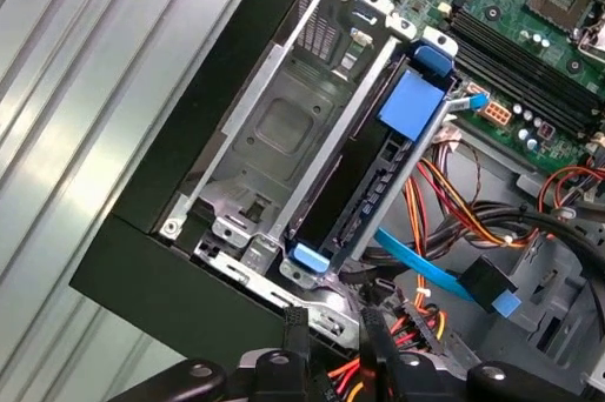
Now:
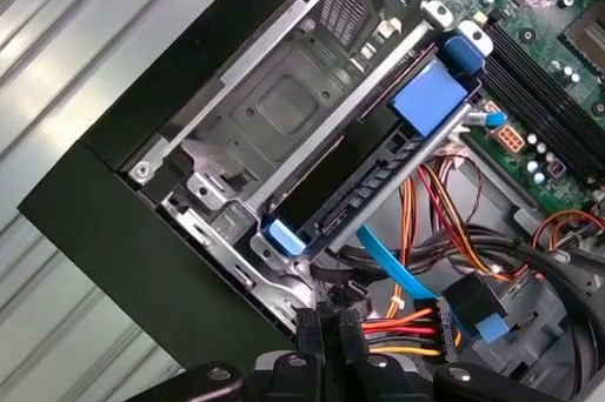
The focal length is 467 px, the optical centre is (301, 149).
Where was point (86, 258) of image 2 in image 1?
[139, 315]
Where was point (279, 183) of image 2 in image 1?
[294, 210]
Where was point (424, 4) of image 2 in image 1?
[388, 22]
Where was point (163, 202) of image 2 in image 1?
[195, 251]
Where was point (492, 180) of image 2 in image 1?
[489, 154]
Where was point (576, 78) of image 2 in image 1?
[546, 43]
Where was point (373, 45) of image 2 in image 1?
[352, 54]
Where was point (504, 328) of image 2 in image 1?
[517, 301]
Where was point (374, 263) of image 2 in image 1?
[395, 259]
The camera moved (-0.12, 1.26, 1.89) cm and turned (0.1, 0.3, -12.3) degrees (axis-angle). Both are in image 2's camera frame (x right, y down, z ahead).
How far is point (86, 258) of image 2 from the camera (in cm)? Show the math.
Match in image 1: (139, 315)
Lens distortion: small
Corrected for the turn = (139, 315) rotated by (-0.1, -0.3, 12.3) degrees = (104, 278)
Parallax in y = 278 - 258 = 20 px
Pixels from centre = 278 - 149 = 129 px
Depth = (focal length × move down - pixels from centre × move ahead) / parallax = (467 × 1.26 - 129 × 1.89) / 20 = (588.42 - 243.81) / 20 = 344.61 / 20 = 17.2 cm
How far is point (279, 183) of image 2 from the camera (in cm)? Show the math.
Match in image 1: (294, 210)
Lens distortion: small
Corrected for the turn = (294, 210) rotated by (-0.1, -0.3, 12.3) degrees = (279, 208)
Parallax in y = 208 - 183 = 25 px
Pixels from centre = 208 - 149 = 59 px
Depth = (focal length × move down - pixels from centre × move ahead) / parallax = (467 × 1.26 - 59 × 1.89) / 25 = (588.42 - 111.51) / 25 = 476.91 / 25 = 19.1 cm
